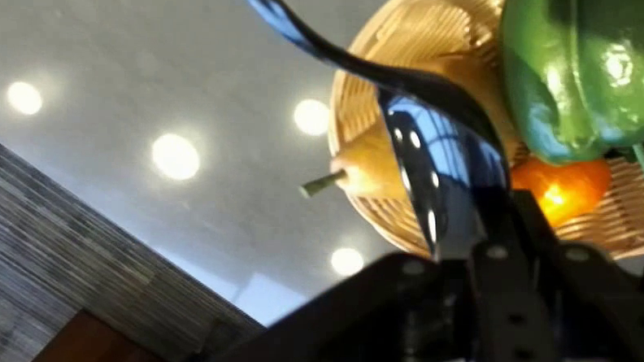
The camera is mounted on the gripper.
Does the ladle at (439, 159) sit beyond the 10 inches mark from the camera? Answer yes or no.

No

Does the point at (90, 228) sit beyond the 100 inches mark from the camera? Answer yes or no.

No

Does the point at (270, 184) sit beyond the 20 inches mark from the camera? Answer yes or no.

No

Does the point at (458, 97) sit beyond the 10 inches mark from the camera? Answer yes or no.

No

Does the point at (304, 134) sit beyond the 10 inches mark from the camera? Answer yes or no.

Yes

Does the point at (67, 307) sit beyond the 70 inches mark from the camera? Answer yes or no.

Yes

